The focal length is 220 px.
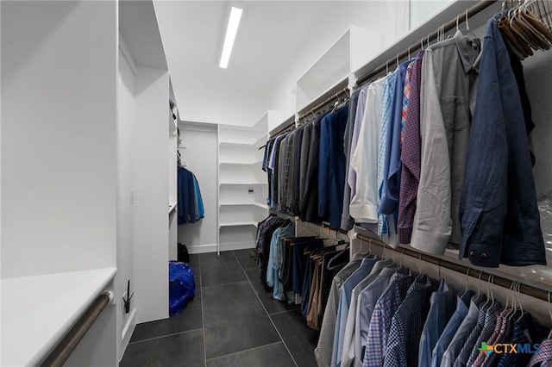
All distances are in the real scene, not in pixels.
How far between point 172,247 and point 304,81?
2633 millimetres

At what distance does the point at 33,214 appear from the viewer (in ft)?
2.25

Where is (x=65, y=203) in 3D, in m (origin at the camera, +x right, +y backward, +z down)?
(-0.69, -0.71, 0.07)

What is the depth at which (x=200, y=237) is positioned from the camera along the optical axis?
3.96 m

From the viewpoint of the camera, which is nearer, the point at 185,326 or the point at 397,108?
the point at 397,108

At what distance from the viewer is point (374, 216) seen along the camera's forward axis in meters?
0.97

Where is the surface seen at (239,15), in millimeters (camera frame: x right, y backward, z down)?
(-380, -2246, -1739)

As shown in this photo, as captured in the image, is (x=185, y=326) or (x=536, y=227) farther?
(x=185, y=326)

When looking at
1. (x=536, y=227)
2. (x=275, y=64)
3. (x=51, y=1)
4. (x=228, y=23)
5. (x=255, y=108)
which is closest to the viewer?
(x=536, y=227)

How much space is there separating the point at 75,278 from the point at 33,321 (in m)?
0.22

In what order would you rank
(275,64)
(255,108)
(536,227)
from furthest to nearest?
(255,108) > (275,64) > (536,227)

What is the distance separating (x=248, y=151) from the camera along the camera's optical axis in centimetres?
430

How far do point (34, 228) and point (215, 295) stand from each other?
80.7 inches

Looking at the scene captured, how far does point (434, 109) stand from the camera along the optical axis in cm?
75

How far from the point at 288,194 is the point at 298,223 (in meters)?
0.68

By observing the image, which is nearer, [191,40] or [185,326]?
[185,326]

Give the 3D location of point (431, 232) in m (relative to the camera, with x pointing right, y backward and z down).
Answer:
(0.51, -0.71, 0.16)

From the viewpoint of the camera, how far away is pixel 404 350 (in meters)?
0.89

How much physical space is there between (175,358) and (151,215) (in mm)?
1106

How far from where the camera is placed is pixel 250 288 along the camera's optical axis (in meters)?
2.57

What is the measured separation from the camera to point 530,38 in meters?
0.65

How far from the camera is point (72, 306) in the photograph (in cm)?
52

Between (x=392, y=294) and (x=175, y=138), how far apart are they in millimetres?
2833
